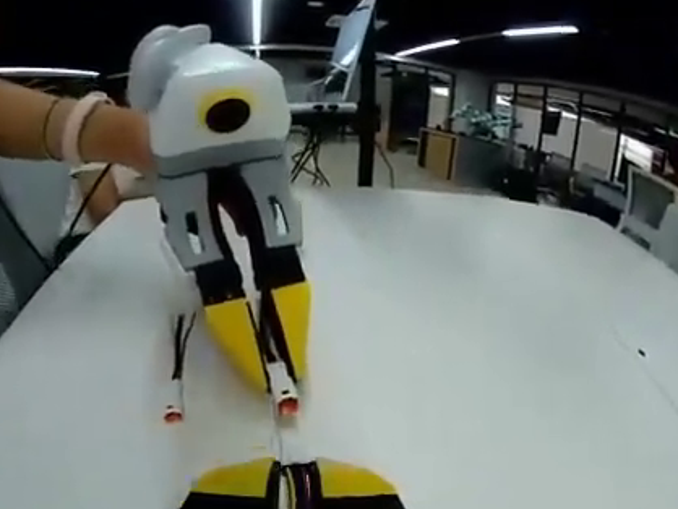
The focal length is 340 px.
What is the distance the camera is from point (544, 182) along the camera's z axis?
4.42 meters

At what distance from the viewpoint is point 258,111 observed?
0.16 metres

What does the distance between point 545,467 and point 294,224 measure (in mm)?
201

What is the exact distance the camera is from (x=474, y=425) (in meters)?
0.17

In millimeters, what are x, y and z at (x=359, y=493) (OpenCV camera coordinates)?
(8, 63, 75)

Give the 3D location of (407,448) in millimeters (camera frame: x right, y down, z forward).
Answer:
(38, 96, 152)

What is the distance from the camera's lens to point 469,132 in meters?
5.19

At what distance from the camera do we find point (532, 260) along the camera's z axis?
0.41 meters

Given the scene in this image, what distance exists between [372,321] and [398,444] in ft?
0.36

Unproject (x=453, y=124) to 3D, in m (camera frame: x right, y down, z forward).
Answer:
(1.940, -2.213, 5.247)

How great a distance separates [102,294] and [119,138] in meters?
0.14

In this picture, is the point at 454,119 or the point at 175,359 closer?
the point at 175,359

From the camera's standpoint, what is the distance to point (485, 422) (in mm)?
170

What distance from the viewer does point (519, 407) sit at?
180 millimetres

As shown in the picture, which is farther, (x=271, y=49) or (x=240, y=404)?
(x=271, y=49)

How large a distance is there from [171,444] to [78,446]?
56 mm

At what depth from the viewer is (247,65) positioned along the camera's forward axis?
0.484 feet

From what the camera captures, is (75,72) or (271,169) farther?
(75,72)

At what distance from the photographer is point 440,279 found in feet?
1.07

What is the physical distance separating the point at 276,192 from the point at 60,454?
0.20 meters

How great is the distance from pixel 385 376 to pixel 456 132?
18.845 feet

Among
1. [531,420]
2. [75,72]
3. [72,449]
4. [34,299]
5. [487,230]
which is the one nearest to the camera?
[72,449]

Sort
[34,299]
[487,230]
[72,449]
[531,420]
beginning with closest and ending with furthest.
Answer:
[72,449], [531,420], [34,299], [487,230]
